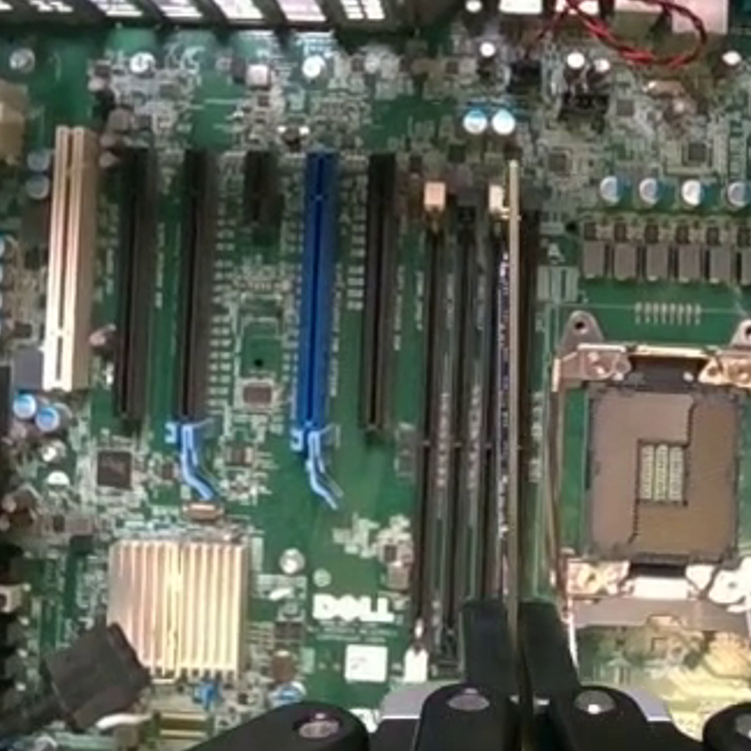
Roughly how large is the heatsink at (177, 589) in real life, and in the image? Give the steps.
True span ≈ 4.5 cm
Edge pixels: (177, 541), (177, 677)
Span in the image = 677 - 541 = 136 px
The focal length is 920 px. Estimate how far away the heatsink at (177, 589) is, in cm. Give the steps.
Depth = focal length * true span / span in the image = 920 * 4.5 / 136 = 30.4 cm
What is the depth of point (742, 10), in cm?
29.7
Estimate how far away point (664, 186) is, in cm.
29.8
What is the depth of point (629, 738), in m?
0.092
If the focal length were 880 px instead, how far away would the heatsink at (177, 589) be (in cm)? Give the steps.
Depth = focal length * true span / span in the image = 880 * 4.5 / 136 = 29.1 cm
